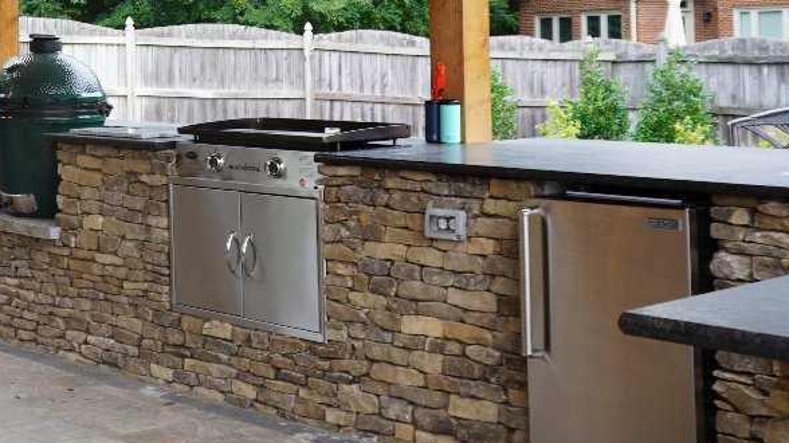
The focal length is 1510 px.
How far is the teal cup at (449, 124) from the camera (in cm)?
519.1
